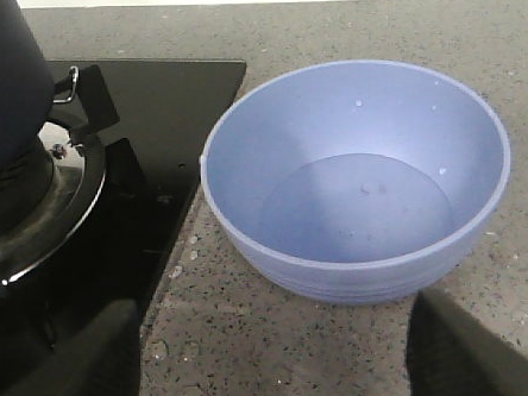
### Left of the end effector or right of it, where's the light blue bowl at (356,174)?
right

### Tell me whether the jaws would still fall short of the light blue bowl once pushed 10 cm along their axis. Return a boolean.
true

